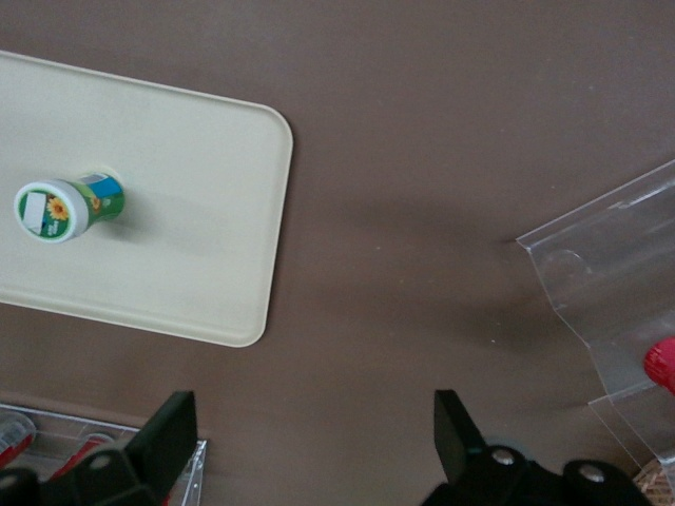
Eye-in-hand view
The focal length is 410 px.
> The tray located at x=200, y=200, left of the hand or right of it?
left
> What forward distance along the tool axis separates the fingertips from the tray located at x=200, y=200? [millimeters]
277 millimeters
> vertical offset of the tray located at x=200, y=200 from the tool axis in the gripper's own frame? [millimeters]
up 73 millimeters
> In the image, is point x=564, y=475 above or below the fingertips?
below
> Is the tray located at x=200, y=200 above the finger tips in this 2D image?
yes
